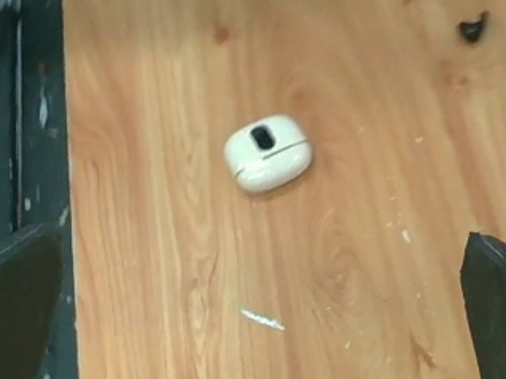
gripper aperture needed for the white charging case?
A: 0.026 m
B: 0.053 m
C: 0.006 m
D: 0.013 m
B
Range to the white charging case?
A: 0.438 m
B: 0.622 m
A
